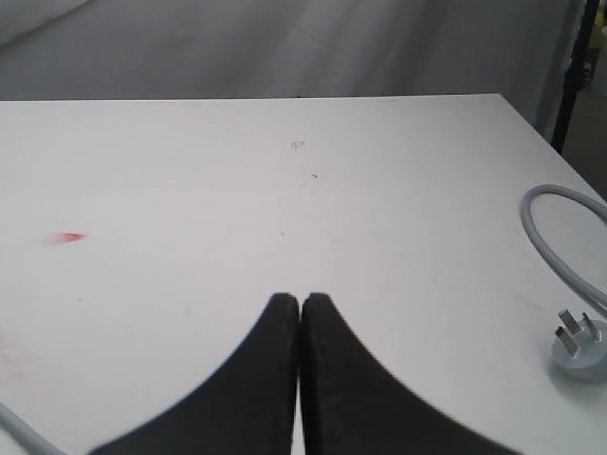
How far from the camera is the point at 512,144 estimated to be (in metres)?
0.569

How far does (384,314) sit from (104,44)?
0.765m

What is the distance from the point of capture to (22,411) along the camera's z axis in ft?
0.974

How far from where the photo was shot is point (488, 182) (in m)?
0.506

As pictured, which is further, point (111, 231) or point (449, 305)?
point (111, 231)

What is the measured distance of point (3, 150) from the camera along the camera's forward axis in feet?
1.775

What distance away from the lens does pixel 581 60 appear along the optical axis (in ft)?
2.776

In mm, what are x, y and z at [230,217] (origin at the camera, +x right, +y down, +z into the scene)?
(-64, -9, 452)

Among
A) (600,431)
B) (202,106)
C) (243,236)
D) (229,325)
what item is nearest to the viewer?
(600,431)

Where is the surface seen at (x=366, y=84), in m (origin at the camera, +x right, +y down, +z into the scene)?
(0.119, -0.272, 0.986)

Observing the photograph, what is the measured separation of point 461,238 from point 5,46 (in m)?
0.839

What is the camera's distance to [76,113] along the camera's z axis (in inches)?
24.35

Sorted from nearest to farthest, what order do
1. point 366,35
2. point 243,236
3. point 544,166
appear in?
point 243,236
point 544,166
point 366,35

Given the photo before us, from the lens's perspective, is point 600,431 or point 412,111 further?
point 412,111

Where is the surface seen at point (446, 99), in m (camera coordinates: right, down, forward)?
(0.183, -0.165, 0.669)

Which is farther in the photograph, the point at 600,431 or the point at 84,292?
the point at 84,292

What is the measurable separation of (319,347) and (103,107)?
24.31 inches

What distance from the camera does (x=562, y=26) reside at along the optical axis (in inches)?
37.34

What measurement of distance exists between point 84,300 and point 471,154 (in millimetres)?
401

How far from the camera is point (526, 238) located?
1.428 feet

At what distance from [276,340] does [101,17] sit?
925 millimetres

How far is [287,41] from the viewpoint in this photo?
927 mm

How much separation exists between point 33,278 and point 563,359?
361 millimetres
